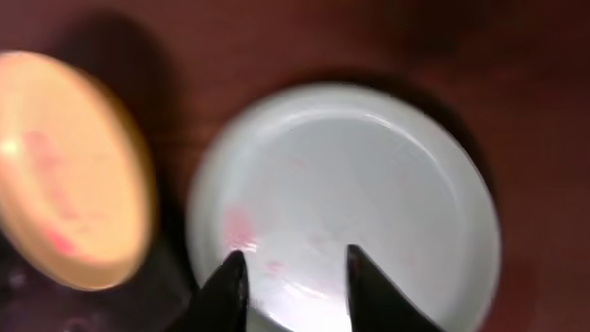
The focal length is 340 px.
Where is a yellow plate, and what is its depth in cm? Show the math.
Position in the image: (55, 153)
Edges: (1, 53), (121, 282)
Size in the image = sqrt((121 - 1)**2 + (282 - 53)**2) = 259 px
Physical size ~ 18.2 cm
Depth = focal length * physical size / size in the image = 340 * 18.2 / 259 = 23.9 cm
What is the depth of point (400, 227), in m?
0.205
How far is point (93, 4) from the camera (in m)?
0.268
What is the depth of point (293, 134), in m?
0.220
